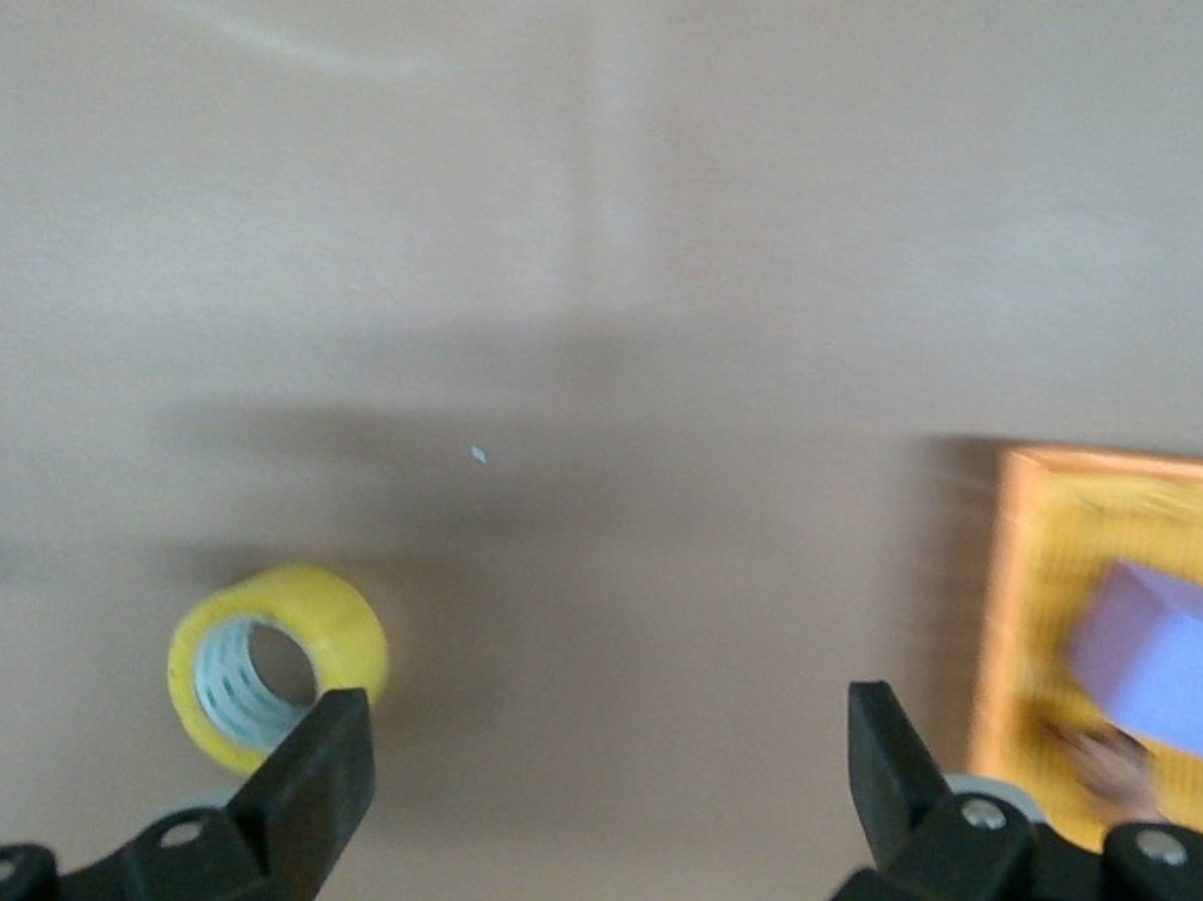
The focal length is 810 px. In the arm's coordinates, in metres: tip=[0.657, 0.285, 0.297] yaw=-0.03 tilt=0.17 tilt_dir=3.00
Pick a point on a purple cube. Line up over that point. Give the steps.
Purple cube: at (1185, 661)
Going straight down, the gripper lands at: (730, 456)
Gap right in the picture: about 0.209 m
Gap up in the picture: about -0.080 m
Picture right, in the arm's axes = (cos(yaw), sin(yaw)) = (cos(-0.03), sin(-0.03)) = (1.000, -0.030)
Picture up, in the arm's axes = (-sin(yaw), cos(yaw)) = (0.030, 1.000)
Move = gap right * picture right + gap up * picture up = 0.209 * (1.000, -0.030) + (-0.080) * (0.030, 1.000) = (0.207, -0.086) m
New position = tip + move = (0.657, 0.285) + (0.207, -0.086) = (0.864, 0.199) m
Distance to move = sqrt(0.207^2 + (-0.086)^2) = 0.224 m
Already lined up (within 0.02 m)? 0.224 >= 0.02, so no
